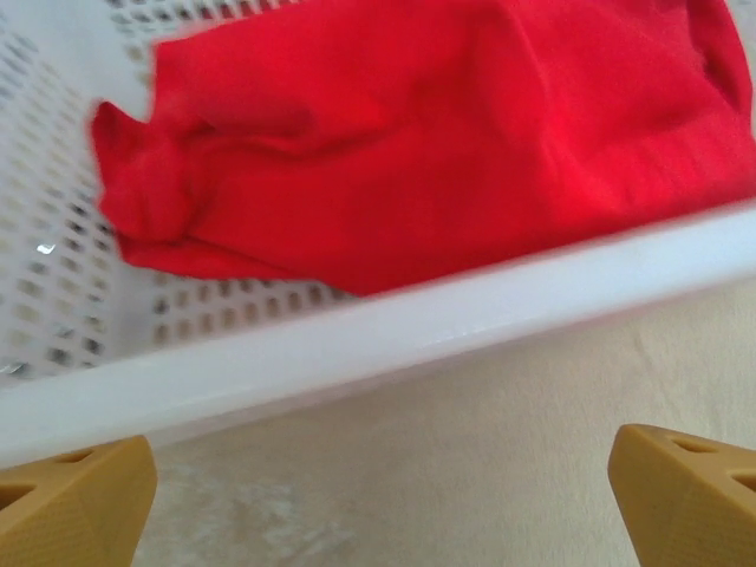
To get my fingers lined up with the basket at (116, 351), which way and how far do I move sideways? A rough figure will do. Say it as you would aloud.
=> Left by eleven centimetres
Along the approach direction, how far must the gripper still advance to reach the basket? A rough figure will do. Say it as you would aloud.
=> Ten centimetres
